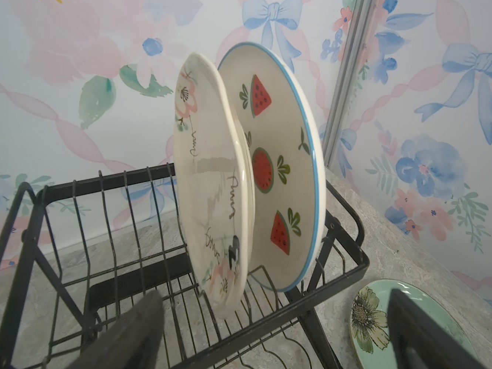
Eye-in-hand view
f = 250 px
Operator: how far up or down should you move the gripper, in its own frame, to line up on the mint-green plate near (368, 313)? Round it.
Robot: Down by 13 inches
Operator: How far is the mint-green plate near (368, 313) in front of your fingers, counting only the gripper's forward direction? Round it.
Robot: 8 inches
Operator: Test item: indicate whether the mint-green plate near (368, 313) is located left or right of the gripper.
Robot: Right
